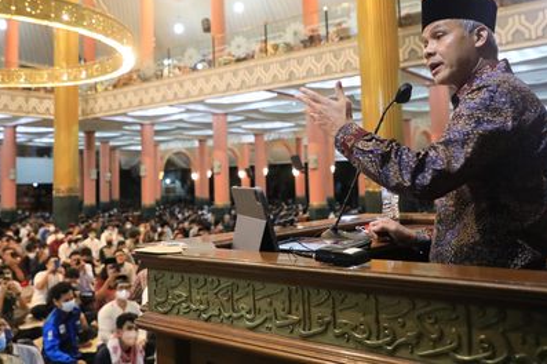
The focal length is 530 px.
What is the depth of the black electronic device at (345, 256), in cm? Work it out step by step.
Opposite edges: (314, 257), (370, 256)
Physical size ≈ 13.8 cm
Apparent size = √((370 - 314)² + (257 - 256)²) = 56 px
Distance from the camera = focal length × physical size / apparent size = 530 × 13.8 / 56 = 130.6 cm
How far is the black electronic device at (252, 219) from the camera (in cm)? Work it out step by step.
Opposite edges: (254, 187), (254, 251)
Physical size ≈ 20.2 cm
Apparent size = 251 - 187 = 64 px
Distance from the camera = focal length × physical size / apparent size = 530 × 20.2 / 64 = 167.3 cm
